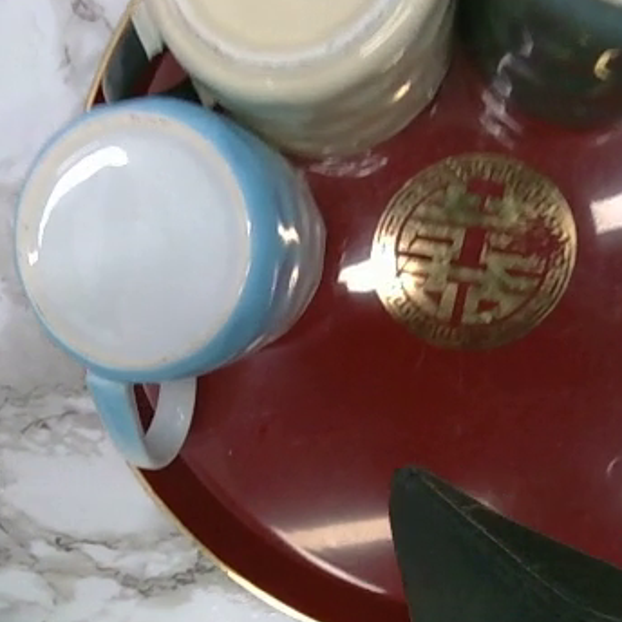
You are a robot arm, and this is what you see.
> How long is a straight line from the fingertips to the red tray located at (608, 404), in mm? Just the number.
181
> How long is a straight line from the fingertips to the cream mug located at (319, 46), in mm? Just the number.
116
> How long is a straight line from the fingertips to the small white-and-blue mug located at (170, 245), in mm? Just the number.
75
